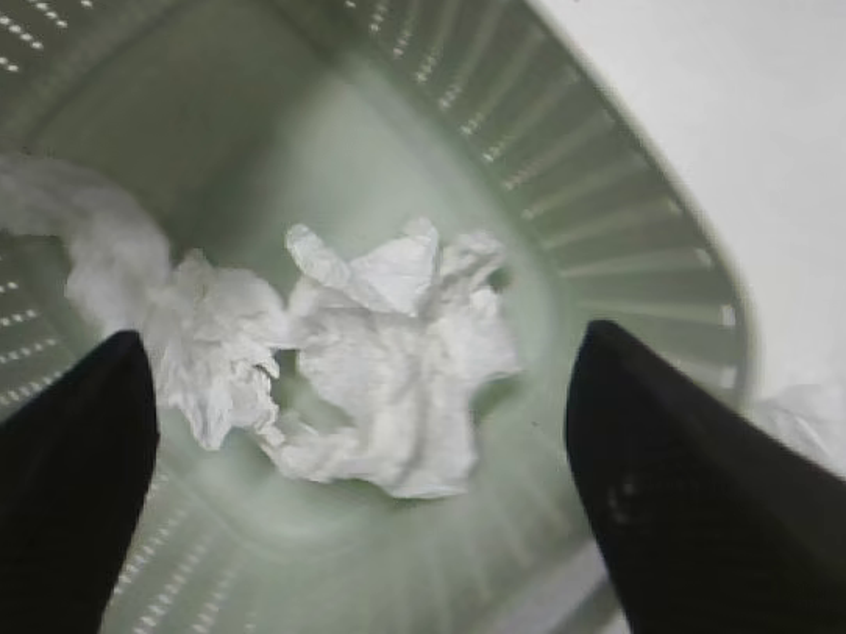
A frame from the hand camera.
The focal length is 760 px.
From the hand's current position, the basket seen at (603,213) is to the right.
The along-axis distance from the fingertips to the basket seen at (603,213) works out to 0.131 m.
